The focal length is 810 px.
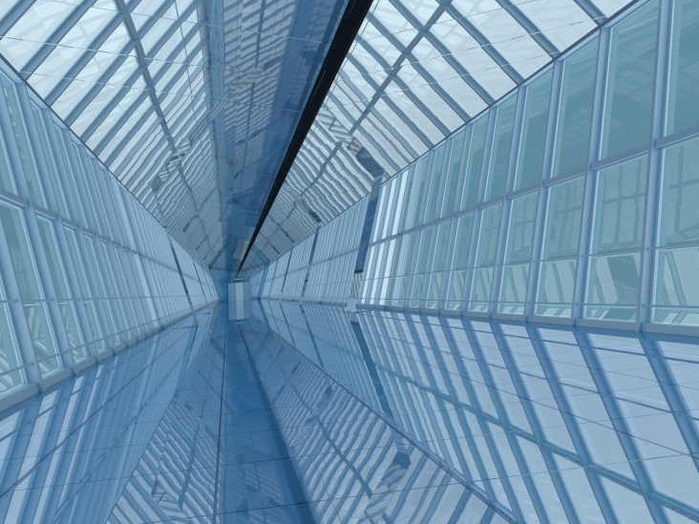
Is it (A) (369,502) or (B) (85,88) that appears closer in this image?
(A) (369,502)

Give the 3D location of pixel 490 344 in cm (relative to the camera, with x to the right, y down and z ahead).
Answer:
(170, 92, 1054)

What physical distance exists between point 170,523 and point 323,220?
4238cm

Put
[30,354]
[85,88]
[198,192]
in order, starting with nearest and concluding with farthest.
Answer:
[30,354] → [85,88] → [198,192]

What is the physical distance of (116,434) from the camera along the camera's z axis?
5.97 meters

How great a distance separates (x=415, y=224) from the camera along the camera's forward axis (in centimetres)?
4021

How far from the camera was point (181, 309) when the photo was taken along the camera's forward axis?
84.9 ft

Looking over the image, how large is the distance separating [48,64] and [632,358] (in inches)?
356

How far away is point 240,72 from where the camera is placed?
11.2 metres

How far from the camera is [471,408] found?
227 inches

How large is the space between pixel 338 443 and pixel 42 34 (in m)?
7.82

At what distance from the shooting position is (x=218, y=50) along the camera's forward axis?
1020 cm

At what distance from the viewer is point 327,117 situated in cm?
1418

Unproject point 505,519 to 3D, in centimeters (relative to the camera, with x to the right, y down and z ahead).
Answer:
(54, 85, 322)

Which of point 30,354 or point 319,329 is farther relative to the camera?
point 319,329

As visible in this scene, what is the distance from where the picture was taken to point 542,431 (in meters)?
4.74

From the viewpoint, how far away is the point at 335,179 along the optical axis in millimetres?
25626

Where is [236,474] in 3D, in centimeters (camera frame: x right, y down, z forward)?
(-54, 96, 436)

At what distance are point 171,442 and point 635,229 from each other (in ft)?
105

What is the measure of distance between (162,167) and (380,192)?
25.8ft

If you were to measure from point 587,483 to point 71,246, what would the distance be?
2161 centimetres

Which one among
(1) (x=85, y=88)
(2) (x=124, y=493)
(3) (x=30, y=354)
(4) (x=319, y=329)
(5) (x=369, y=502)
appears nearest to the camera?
(5) (x=369, y=502)

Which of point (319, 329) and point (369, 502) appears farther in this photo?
point (319, 329)
